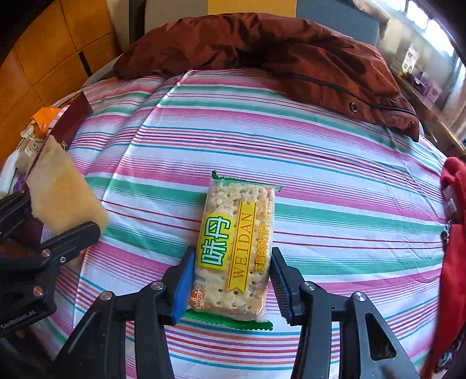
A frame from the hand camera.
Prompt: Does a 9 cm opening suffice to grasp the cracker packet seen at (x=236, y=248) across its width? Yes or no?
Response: yes

